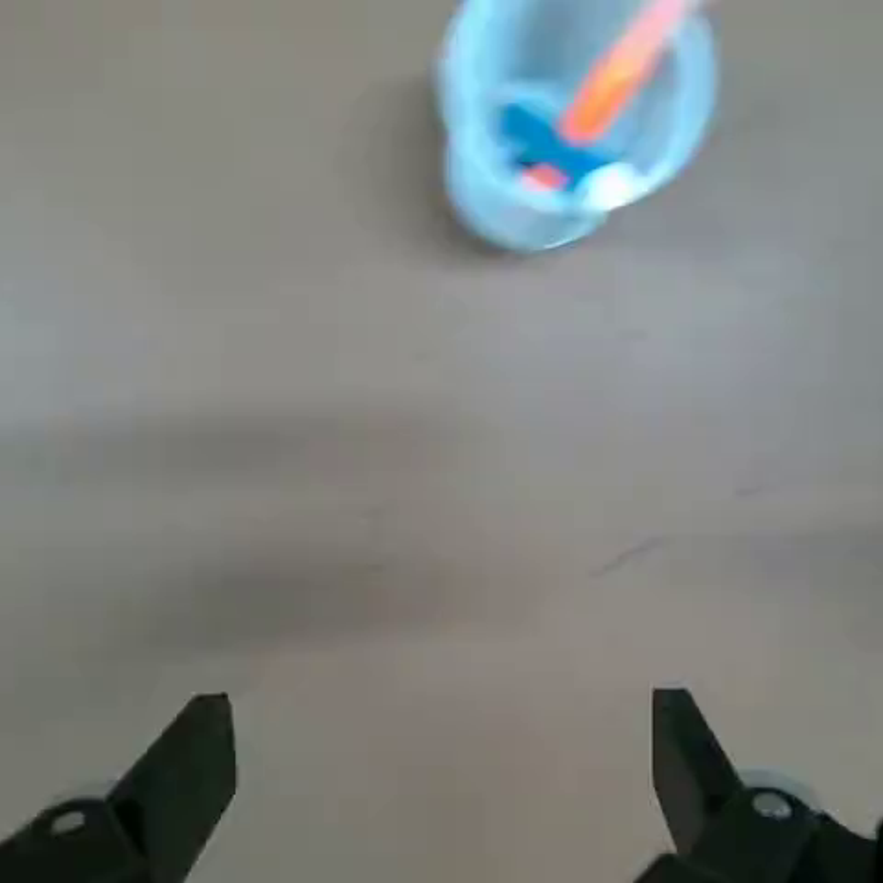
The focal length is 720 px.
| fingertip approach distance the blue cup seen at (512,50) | 6 in |
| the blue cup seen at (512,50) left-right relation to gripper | Right |
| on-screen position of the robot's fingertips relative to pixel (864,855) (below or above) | Above |
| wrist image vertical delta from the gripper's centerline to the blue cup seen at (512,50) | 8 in up |
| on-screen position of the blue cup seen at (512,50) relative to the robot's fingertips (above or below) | Above |
